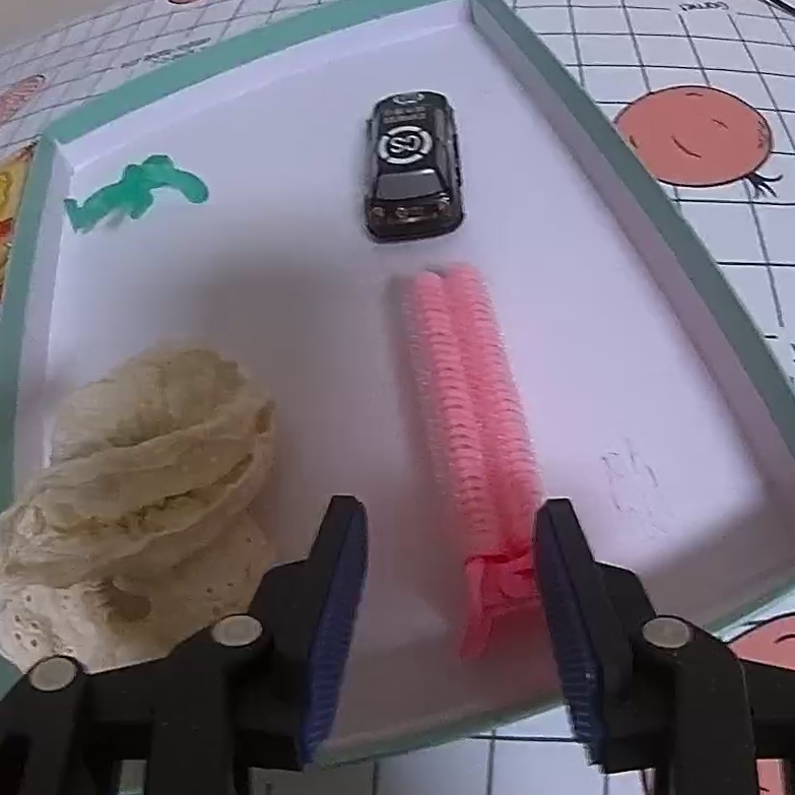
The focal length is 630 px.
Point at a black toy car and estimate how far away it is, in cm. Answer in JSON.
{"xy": [412, 163], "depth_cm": 19.4}
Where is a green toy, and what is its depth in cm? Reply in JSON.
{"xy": [138, 189], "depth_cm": 23.8}
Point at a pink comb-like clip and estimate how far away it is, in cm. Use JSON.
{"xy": [473, 407], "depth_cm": 15.4}
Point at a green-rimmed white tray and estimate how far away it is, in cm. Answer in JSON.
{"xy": [686, 235], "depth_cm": 16.7}
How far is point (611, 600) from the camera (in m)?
0.087
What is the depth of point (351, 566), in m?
0.103
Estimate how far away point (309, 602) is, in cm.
8.5
